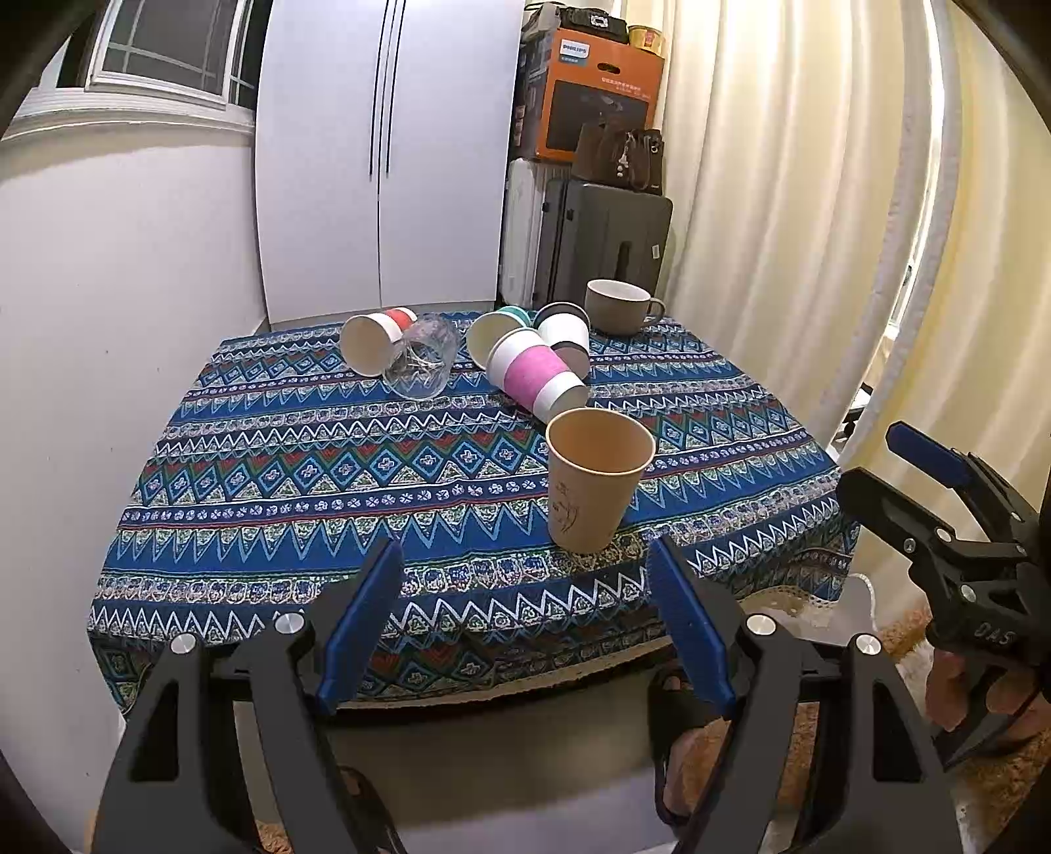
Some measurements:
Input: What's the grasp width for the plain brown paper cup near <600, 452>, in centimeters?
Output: 5.7 centimeters
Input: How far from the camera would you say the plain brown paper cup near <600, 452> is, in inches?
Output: 11.3 inches
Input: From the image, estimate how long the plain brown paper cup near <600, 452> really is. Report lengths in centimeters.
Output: 9.8 centimeters
